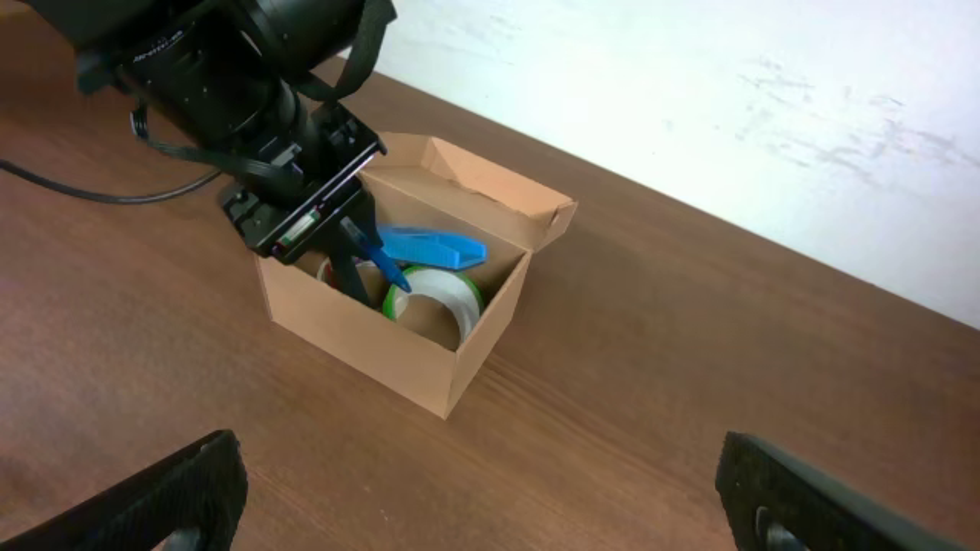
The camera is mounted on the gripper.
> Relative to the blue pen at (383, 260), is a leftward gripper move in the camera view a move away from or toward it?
toward
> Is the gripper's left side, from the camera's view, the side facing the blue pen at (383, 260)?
yes
